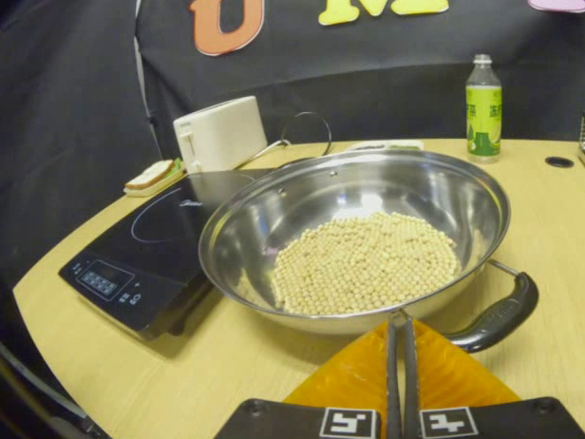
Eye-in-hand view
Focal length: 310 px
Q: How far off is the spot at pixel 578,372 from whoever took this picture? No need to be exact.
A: 0.11 m
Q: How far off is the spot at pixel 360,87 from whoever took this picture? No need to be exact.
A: 0.72 m
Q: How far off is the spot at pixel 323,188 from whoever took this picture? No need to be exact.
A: 0.37 m
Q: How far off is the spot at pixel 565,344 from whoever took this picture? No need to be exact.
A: 0.13 m
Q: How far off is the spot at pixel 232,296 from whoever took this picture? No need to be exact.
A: 0.19 m
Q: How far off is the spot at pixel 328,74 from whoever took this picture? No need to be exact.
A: 0.75 m
